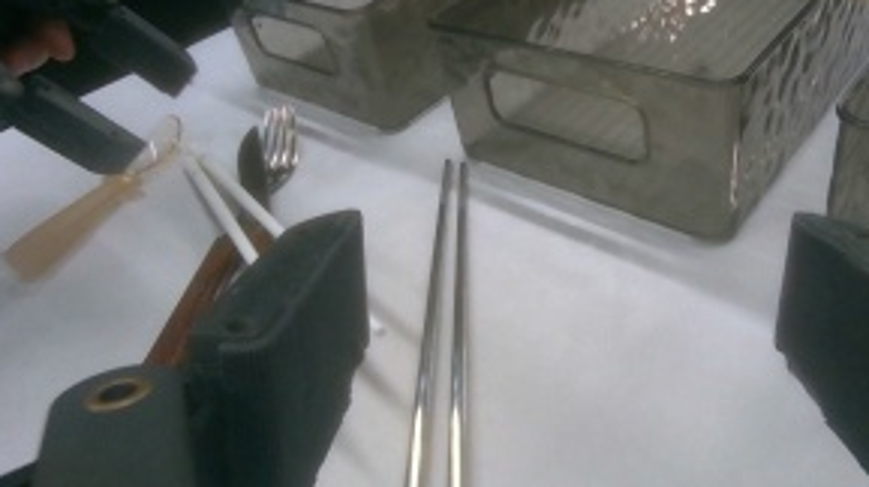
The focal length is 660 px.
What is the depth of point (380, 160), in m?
0.36
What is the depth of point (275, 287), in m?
0.07
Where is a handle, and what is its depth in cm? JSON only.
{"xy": [37, 251], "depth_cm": 32.9}
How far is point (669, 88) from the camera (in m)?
0.23
